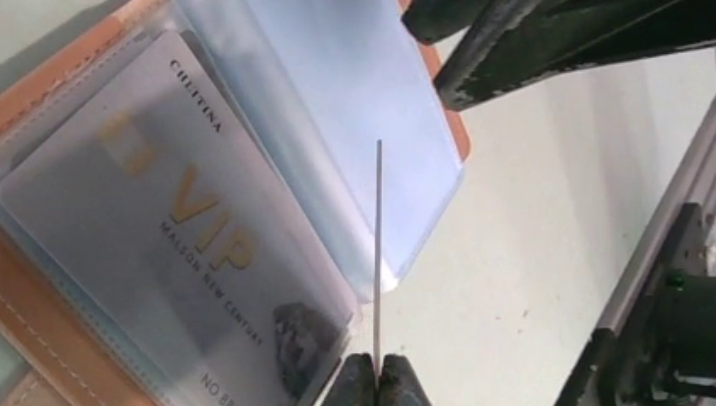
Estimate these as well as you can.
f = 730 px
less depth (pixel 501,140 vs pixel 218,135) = pixel 218,135
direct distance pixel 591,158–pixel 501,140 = 10 centimetres
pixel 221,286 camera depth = 16 centimetres
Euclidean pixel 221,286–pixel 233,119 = 4 centimetres
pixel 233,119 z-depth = 17 centimetres
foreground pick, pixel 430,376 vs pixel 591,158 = pixel 430,376
